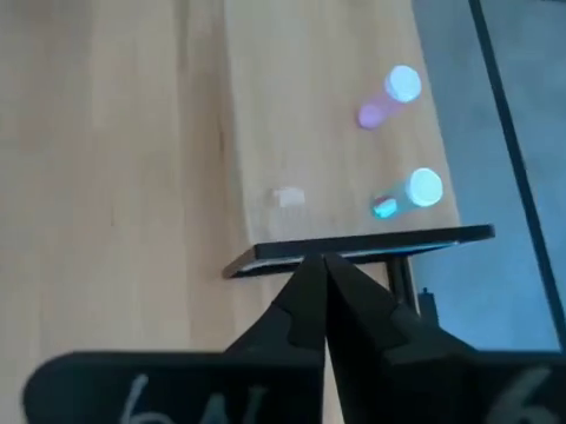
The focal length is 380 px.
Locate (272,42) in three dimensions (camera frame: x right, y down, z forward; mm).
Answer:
(-9, -151, 337)

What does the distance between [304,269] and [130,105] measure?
41.1 cm

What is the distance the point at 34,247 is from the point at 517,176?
189.8 centimetres

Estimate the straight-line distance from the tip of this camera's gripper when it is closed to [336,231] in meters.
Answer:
0.21

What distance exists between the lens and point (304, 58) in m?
0.34

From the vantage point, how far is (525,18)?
199.9cm

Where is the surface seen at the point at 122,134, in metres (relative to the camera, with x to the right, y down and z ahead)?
(-0.182, -0.087, 0.426)

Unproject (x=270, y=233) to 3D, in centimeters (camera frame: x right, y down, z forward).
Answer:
(-1.0, 1.7, 29.5)

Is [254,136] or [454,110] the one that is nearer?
[254,136]

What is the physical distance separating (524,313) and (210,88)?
165.0 cm

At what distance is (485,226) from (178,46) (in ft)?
1.32

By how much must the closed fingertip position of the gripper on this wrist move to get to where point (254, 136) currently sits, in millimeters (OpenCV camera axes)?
(-33, -80, 202)

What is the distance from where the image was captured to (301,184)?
12.34 inches

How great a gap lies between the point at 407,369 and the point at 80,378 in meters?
0.04

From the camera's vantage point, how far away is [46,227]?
383 millimetres

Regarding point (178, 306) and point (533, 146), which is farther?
point (533, 146)

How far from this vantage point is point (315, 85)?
1.115ft

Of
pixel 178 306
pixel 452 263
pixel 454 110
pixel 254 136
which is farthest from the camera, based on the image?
pixel 454 110

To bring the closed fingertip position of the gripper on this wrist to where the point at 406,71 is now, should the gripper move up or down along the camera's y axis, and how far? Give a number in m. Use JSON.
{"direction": "up", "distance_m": 0.127}

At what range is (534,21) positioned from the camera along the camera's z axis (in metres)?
2.02

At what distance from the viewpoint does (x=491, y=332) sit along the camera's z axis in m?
1.50

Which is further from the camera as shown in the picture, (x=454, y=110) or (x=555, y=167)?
(x=555, y=167)

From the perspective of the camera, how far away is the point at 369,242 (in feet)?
0.93

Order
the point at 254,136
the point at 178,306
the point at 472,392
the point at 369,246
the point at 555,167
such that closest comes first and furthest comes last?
1. the point at 472,392
2. the point at 369,246
3. the point at 254,136
4. the point at 178,306
5. the point at 555,167

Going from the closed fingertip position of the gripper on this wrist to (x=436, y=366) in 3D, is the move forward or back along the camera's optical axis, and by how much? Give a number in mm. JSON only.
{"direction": "back", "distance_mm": 67}

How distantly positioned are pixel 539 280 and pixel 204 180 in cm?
172.3

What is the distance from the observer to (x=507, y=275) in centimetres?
158.7
